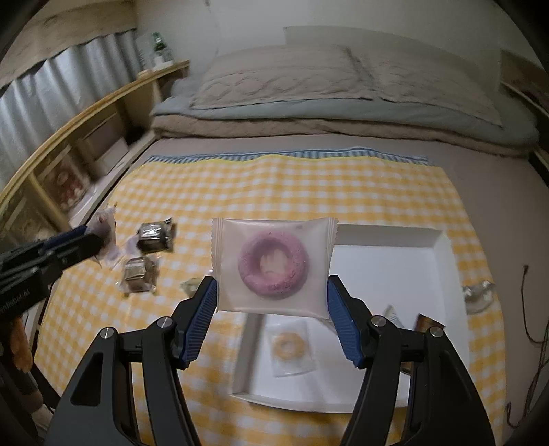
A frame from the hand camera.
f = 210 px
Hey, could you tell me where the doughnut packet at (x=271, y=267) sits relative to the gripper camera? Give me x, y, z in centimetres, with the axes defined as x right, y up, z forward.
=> (0.1, -2.1, 10.5)
